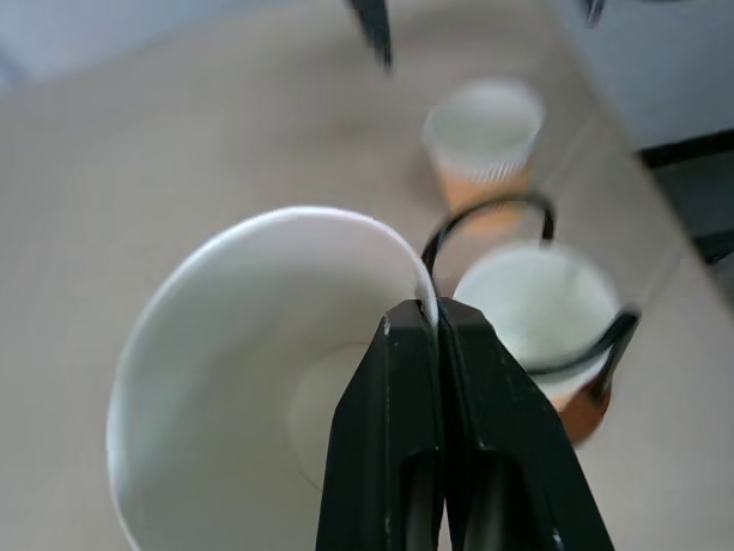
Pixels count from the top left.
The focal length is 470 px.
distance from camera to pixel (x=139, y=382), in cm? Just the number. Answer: 9.2
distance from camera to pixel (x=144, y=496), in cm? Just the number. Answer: 8.5
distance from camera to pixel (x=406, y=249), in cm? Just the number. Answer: 8.8
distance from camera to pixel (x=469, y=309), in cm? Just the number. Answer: 8.2
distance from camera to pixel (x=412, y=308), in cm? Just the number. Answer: 8.5
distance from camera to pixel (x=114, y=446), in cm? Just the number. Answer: 8.6
